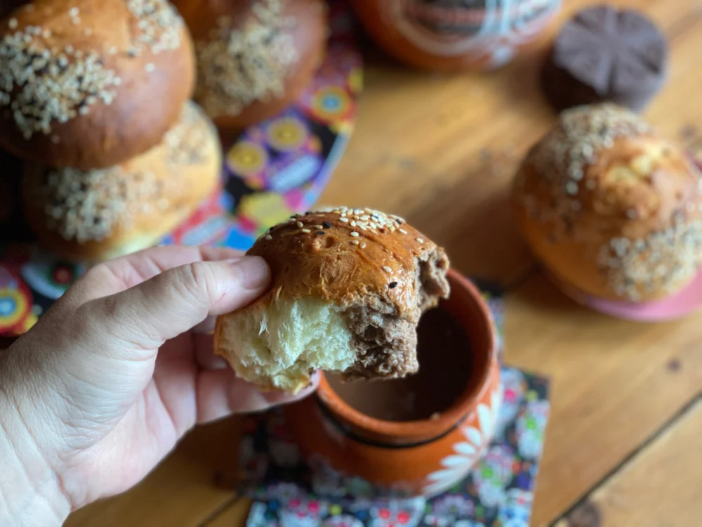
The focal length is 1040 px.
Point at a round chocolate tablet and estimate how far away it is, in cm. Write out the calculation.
Location: (606, 60)
Edges: (542, 76), (667, 45)
Size in the image = √((667 - 542)² + (76 - 45)²) = 129 px
Real size ≈ 7.7 cm
Depth = focal length · real size / size in the image = 1040 · 7.7 / 129 = 62.1 cm
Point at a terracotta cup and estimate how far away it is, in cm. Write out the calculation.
Location: (410, 441)
Edges: (328, 471), (496, 363)
Size in the image = √((496 - 328)² + (471 - 363)²) = 200 px
Real size ≈ 8.9 cm
Depth = focal length · real size / size in the image = 1040 · 8.9 / 200 = 46.3 cm
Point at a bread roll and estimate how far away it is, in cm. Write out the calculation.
Location: (335, 300)
Edges: (225, 357), (438, 247)
Size in the image = √((438 - 225)² + (357 - 247)²) = 240 px
Real size ≈ 9.3 cm
Depth = focal length · real size / size in the image = 1040 · 9.3 / 240 = 40.3 cm
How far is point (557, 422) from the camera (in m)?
0.531
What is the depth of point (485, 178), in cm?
62.0
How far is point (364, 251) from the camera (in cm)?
39.4
